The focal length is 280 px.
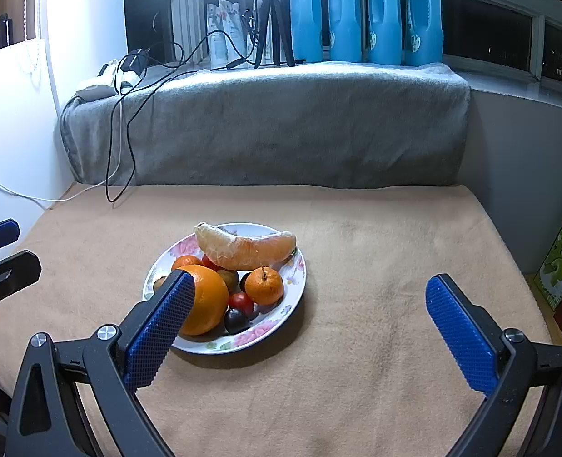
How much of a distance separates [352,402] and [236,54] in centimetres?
94.6

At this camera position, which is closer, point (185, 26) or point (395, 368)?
point (395, 368)

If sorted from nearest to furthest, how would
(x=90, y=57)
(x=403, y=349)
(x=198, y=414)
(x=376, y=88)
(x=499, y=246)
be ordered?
(x=198, y=414) < (x=403, y=349) < (x=499, y=246) < (x=376, y=88) < (x=90, y=57)

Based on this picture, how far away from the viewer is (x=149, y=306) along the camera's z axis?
8.8 centimetres

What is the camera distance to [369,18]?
0.480 meters

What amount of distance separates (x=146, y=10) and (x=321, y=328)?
1155 mm

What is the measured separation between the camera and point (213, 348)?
0.724 feet

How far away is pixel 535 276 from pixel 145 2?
153.5cm

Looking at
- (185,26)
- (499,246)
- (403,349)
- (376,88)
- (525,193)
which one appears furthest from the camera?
(185,26)

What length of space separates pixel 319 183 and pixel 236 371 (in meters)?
0.329

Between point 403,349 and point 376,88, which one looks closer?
point 403,349

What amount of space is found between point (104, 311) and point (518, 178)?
687 millimetres

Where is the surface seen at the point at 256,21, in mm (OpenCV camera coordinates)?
(-58, -392, 431)

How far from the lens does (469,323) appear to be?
0.072m

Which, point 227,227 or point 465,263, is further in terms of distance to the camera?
point 227,227

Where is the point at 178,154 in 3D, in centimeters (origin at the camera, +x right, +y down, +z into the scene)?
(-18.8, -12.9, 47.3)

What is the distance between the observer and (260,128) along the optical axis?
16.41 inches

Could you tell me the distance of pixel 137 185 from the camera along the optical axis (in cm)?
53.5

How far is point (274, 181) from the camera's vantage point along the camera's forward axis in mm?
476

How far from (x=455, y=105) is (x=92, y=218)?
65.0 centimetres

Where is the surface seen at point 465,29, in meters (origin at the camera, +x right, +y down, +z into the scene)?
(0.757, -0.809, 0.748)

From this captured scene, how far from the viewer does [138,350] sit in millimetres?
71

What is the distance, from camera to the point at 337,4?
46.6cm
